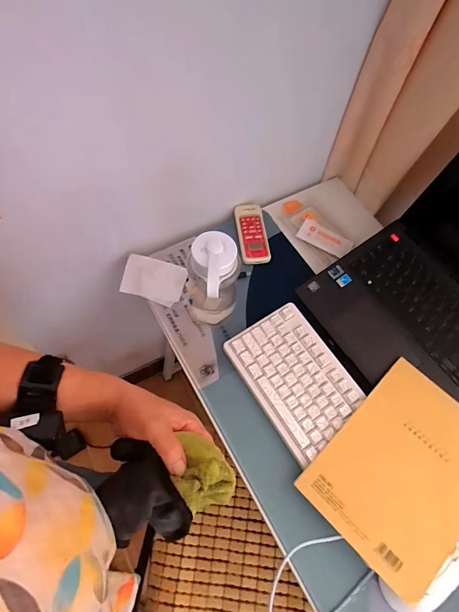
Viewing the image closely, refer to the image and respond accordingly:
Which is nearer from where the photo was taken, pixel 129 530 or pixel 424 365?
pixel 129 530

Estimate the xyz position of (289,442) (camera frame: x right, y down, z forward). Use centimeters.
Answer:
(8.8, 20.0, 49.2)

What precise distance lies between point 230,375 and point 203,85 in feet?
1.329

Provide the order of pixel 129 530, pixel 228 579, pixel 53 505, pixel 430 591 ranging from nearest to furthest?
pixel 53 505 < pixel 129 530 < pixel 430 591 < pixel 228 579

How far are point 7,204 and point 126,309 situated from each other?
35.2 centimetres

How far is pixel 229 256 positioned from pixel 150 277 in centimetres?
23.3

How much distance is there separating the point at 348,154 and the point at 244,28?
1.497 ft

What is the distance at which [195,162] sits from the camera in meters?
0.563

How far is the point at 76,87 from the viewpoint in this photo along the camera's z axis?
31.7 centimetres

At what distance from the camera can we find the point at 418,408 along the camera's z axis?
499 millimetres

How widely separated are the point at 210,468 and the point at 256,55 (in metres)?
0.450

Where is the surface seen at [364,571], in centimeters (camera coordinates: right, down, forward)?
(17.9, 35.3, 44.7)

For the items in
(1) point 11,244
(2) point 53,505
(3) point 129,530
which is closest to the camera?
(2) point 53,505

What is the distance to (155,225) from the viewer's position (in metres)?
0.674

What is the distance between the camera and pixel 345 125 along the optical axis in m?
0.667

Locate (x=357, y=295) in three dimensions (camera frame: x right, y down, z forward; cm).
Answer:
(22.5, -1.8, 59.0)

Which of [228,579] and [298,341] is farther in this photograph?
[228,579]

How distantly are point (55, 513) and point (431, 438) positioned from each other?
0.480 metres

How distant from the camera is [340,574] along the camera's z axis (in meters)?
0.444

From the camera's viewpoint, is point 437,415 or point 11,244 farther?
point 11,244

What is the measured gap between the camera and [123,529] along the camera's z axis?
305 millimetres

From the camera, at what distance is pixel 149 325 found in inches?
35.20

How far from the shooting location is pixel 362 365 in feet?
1.786
